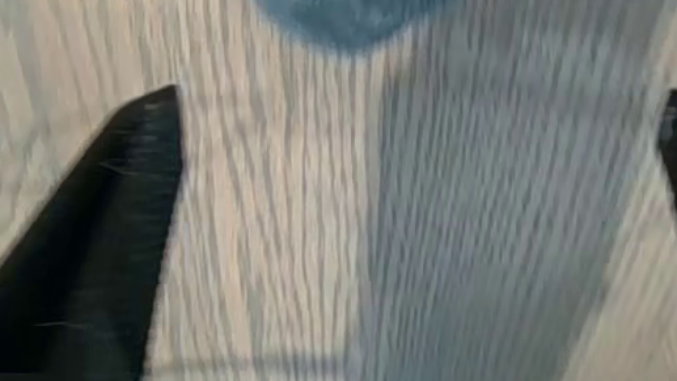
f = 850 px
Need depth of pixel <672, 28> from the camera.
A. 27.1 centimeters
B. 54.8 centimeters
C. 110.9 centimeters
A
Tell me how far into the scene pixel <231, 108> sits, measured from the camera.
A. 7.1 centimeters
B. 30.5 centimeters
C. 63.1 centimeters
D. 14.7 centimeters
B
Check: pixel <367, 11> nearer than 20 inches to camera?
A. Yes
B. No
A
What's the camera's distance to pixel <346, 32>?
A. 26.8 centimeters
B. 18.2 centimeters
A
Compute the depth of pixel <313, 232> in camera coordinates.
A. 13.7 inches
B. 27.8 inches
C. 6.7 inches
A
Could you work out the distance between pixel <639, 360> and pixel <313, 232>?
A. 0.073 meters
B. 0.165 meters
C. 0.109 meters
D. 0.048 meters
B
